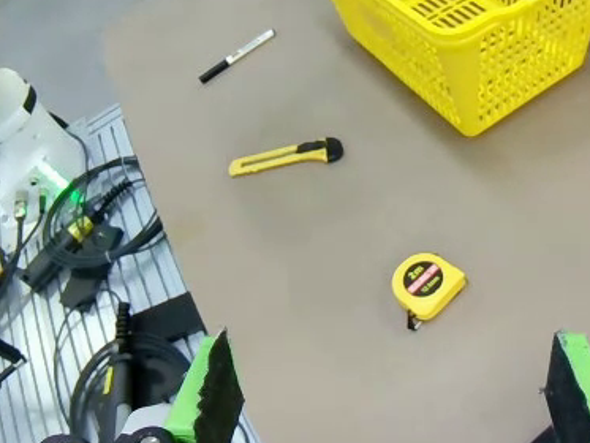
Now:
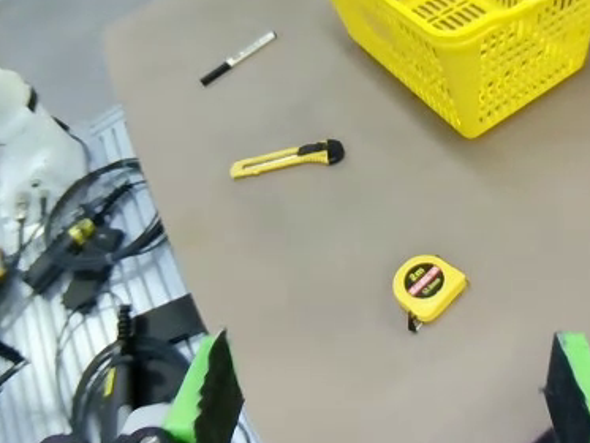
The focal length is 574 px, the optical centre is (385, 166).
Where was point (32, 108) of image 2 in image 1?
[30, 106]
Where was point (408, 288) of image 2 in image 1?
[407, 286]
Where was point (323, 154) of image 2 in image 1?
[322, 152]
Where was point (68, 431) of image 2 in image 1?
[67, 430]
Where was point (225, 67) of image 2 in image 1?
[224, 65]
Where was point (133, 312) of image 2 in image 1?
[132, 310]
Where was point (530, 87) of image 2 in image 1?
[530, 86]
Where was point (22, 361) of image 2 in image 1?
[21, 359]
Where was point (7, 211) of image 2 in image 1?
[5, 209]
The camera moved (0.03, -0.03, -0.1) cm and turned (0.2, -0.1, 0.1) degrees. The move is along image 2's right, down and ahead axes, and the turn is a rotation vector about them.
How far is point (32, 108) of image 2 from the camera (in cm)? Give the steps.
In image 1: (30, 106)
Lens distortion: too large to triangulate
Depth ≈ 84.6 cm
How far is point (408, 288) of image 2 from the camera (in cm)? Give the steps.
In image 1: (407, 286)
Lens distortion: small
Without the rotation = (407, 286) rotated by (-0.2, 0.1, -0.1) degrees = (408, 288)
Shift in x = 408 − 408 = 0 px, too small to triangulate
Depth ≈ 53.8 cm
